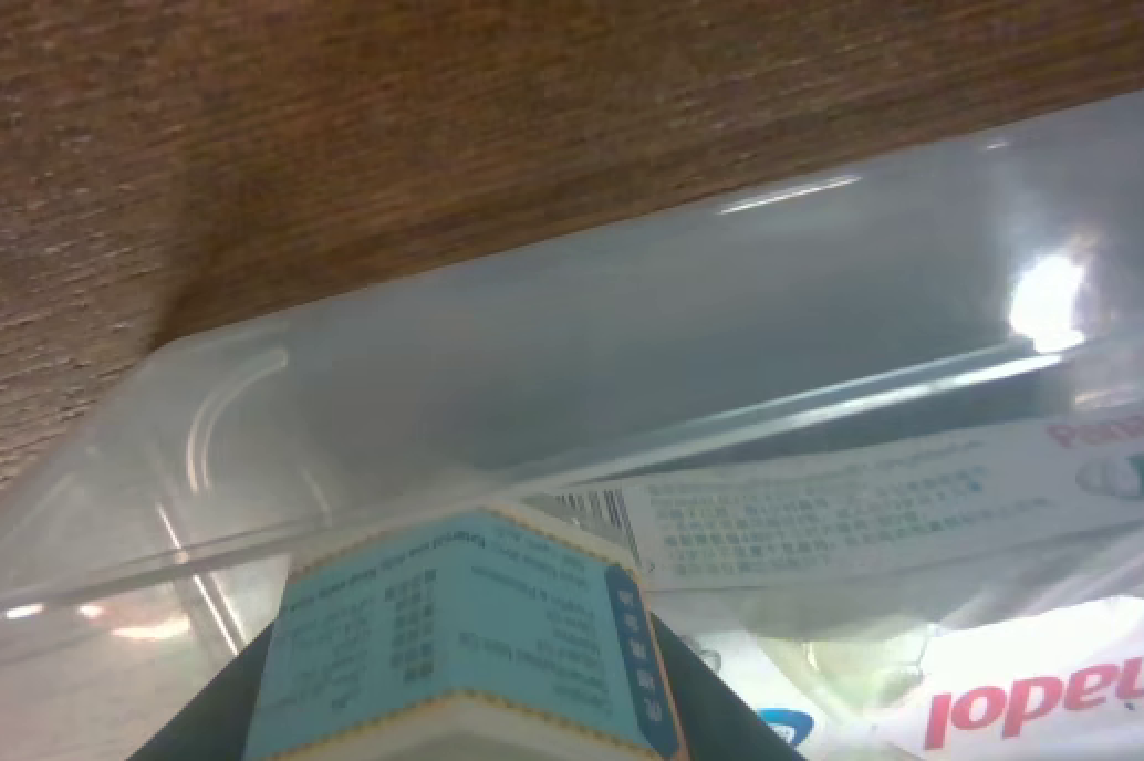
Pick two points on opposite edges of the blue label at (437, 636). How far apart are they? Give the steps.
Real span ≈ 3.9 cm
Endpoints: (273, 639), (649, 633)
Span in pixels = √((649 − 273)² + (639 − 633)²) = 376 px
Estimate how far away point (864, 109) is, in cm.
10.3
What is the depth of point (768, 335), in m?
0.117
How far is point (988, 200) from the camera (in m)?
0.110
